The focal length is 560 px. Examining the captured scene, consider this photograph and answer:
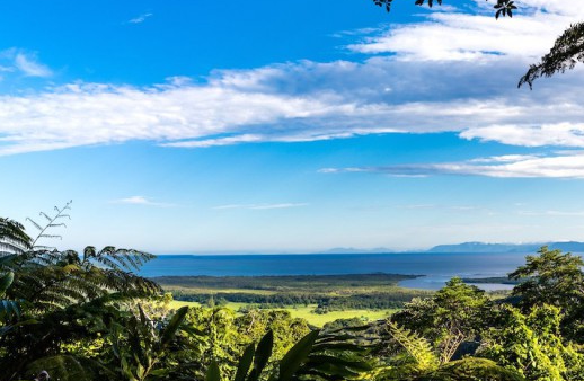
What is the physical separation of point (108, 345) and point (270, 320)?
1068 centimetres

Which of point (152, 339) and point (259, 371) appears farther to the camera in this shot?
point (152, 339)

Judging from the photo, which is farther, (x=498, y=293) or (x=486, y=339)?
(x=498, y=293)

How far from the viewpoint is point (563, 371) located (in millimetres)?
6175

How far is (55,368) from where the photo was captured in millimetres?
2249

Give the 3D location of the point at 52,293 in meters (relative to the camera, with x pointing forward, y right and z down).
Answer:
(3.65, -1.63, 0.70)

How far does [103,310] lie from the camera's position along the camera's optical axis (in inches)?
105

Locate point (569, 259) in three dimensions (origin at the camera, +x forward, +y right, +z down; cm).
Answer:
(2090, 978, 252)

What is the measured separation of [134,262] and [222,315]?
5.03 metres

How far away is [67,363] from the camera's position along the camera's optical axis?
2335 mm

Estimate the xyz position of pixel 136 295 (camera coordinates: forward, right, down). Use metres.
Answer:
(3.80, -1.08, 0.74)

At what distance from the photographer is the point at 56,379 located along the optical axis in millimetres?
2413

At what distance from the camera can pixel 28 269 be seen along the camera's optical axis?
136 inches

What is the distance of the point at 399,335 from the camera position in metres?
6.11

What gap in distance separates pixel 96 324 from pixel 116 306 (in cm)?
62

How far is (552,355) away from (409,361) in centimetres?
194

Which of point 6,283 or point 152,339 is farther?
point 152,339

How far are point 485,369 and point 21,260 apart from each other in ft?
13.4

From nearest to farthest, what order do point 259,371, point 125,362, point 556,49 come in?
point 259,371, point 125,362, point 556,49

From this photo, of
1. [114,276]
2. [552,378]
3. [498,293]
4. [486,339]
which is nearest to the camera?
[114,276]

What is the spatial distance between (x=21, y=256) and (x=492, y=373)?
13.8 feet

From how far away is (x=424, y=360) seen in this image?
5.54 m

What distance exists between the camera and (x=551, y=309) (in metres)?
6.58
